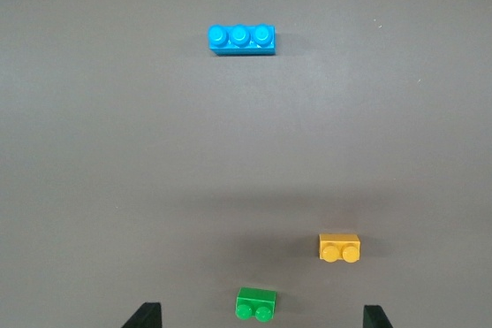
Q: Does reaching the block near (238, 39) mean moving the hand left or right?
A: Left!
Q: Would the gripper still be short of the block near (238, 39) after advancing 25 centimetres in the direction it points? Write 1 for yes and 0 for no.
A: 1
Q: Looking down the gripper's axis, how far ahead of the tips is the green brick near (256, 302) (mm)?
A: Roughly 379 millimetres.
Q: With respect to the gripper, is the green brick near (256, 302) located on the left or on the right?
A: The green brick near (256, 302)? left.
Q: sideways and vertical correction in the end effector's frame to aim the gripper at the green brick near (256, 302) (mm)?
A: Move the gripper 37 millimetres to the left and 167 millimetres down.
